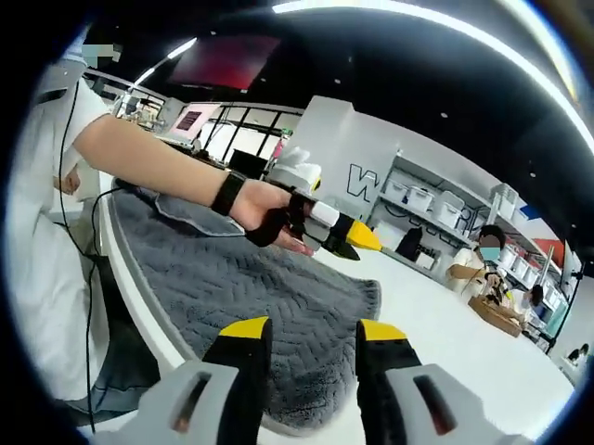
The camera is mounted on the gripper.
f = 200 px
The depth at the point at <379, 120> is 2.6 m.
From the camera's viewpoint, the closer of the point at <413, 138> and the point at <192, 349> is the point at <192, 349>.
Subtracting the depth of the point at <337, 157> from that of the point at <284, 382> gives -2.8 m.
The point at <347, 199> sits 2.9 m from the camera.
